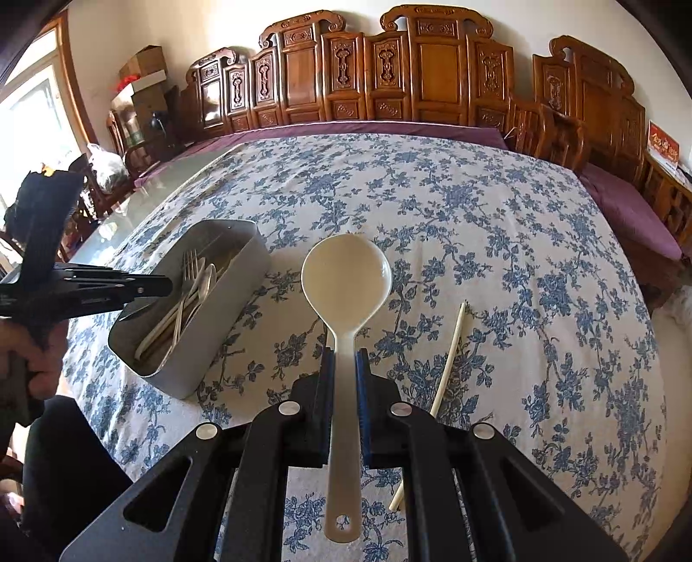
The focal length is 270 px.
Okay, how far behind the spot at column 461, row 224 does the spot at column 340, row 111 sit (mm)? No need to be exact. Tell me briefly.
That's about 807 mm.
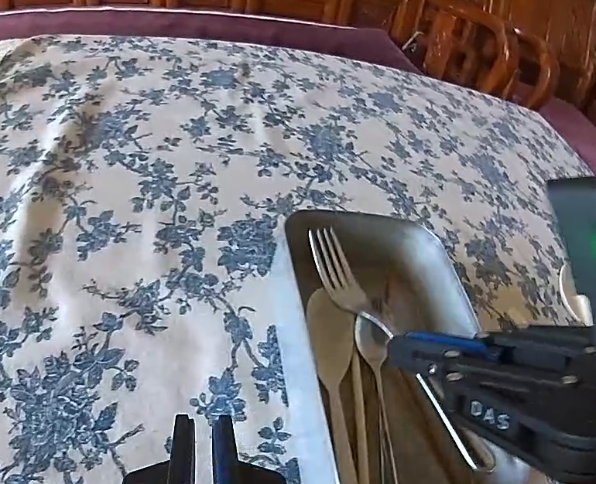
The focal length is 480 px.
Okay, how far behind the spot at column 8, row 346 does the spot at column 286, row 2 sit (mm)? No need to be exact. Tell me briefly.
That's about 1014 mm.
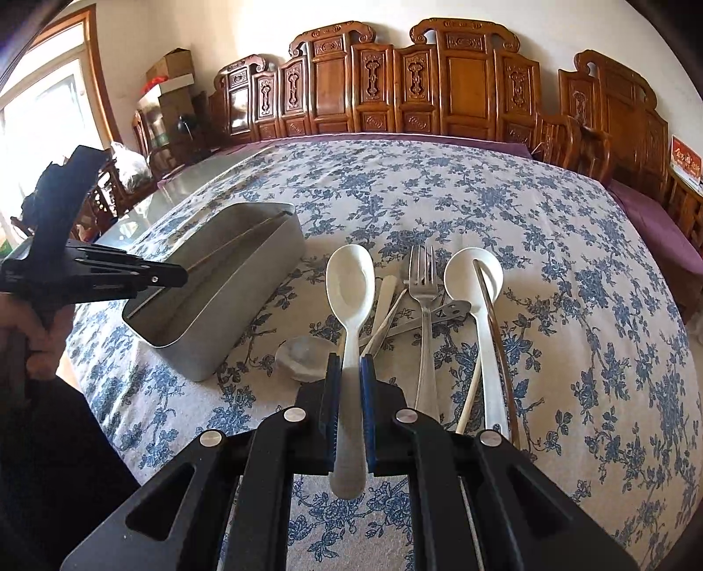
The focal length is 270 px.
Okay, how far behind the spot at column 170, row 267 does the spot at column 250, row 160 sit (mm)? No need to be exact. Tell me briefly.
That's about 471 mm.
